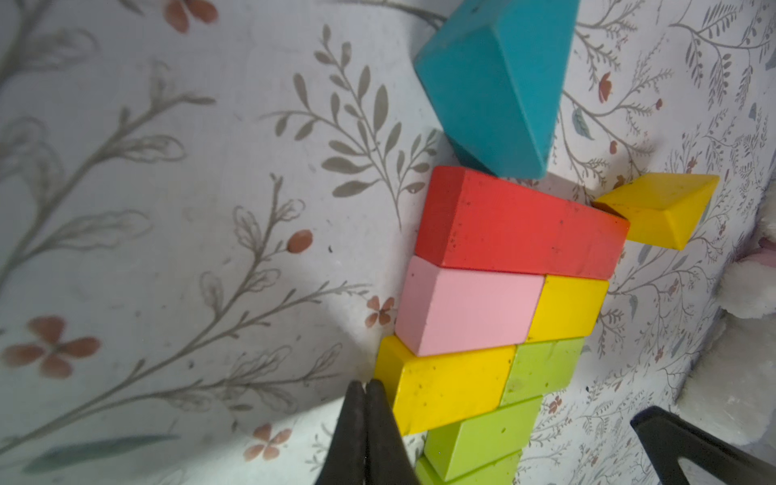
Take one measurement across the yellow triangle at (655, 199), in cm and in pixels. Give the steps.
Real size ≈ 4.0 cm
Edge pixels: (654, 246), (657, 172)
Size in pixels = √((657 − 654)² + (246 − 172)²) = 74 px
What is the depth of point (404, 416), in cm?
9.5
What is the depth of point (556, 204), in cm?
10.4
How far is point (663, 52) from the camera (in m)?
0.142
